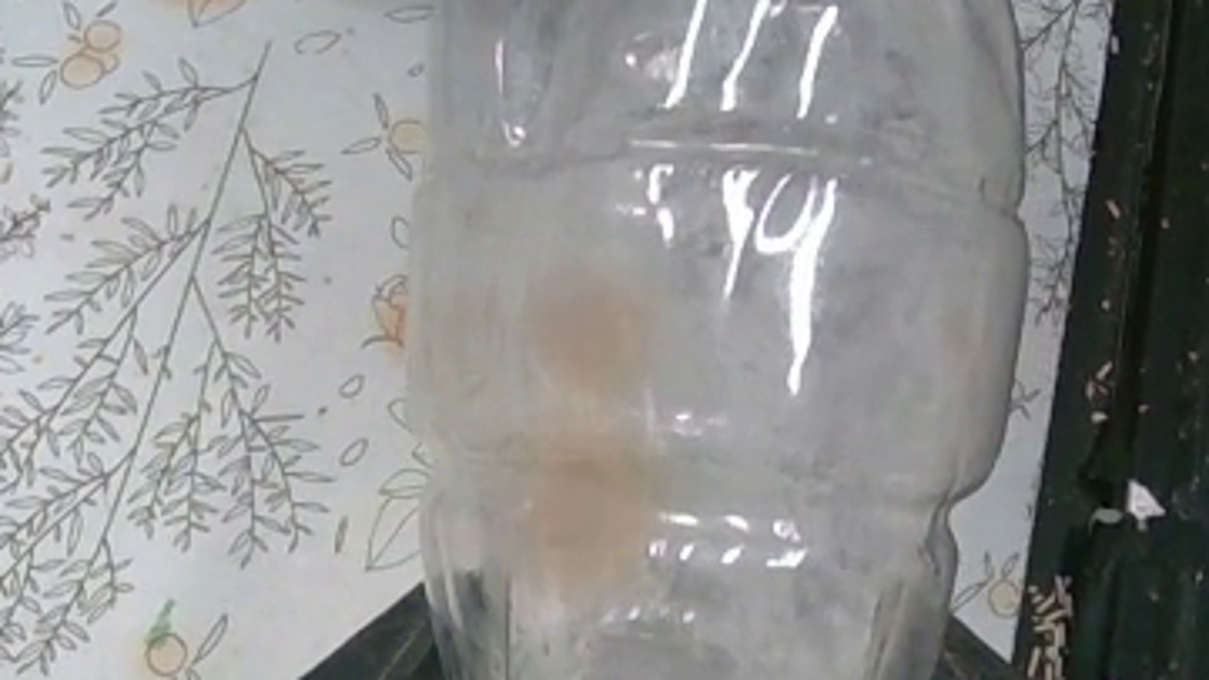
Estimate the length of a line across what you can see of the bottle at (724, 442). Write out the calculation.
True span ≈ 4.6 cm
Opposite edges: (430, 442), (999, 442)
Span in the image = 999 − 430 = 569 px
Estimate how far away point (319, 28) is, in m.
0.320
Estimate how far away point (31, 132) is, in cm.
29.9
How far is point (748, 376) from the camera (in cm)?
9.4
